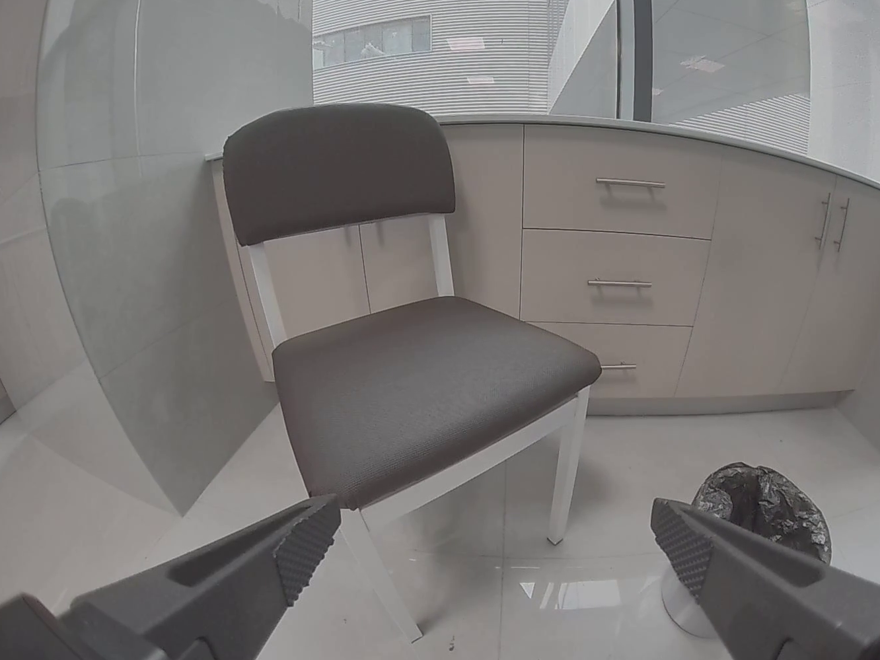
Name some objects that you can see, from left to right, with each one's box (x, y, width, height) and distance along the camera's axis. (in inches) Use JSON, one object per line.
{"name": "dark brown chair", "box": [223, 104, 378, 537], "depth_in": 13.1}
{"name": "beige drawer cabinet", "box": [521, 229, 188, 97], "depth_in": 30.3}
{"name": "beige drawer cabinet", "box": [523, 125, 199, 113], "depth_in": 26.4}
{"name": "beige drawer cabinet", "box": [536, 323, 154, 75], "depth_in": 33.6}
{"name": "trash can", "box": [661, 462, 171, 176], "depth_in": 17.0}
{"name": "beige drawer cabinet", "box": [677, 149, 159, 249], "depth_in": 26.6}

